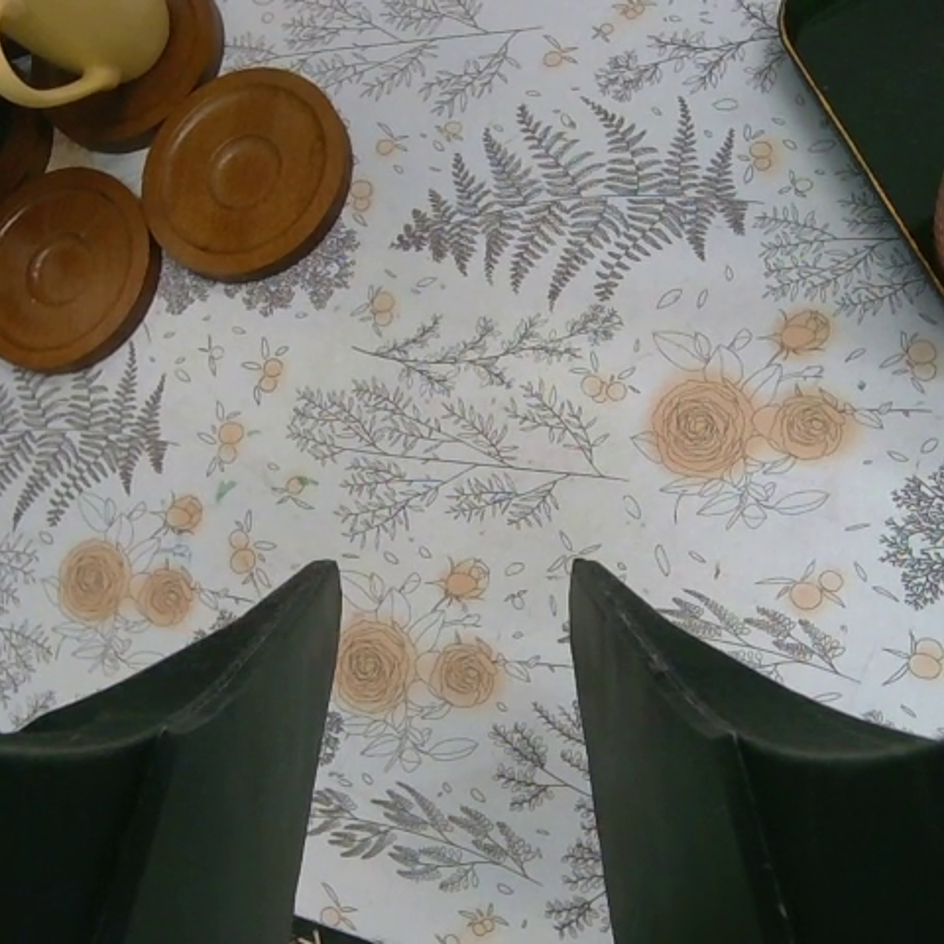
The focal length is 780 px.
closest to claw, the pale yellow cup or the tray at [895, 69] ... The tray.
